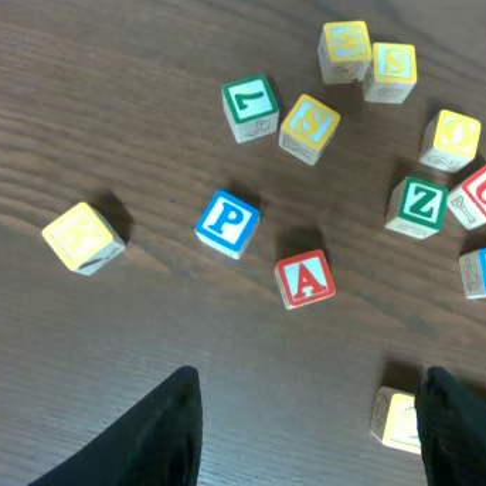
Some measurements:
Question: Seen from the camera, which direction should I sweep my arm to get from the block at column 81, row 237 over to the yellow cube at column 452, row 131: right or left?
Answer: right

Question: If this photo were flipped horizontally, which side of the block at column 81, row 237 would the yellow cube at column 452, row 131 appear on, left or right?
Answer: left

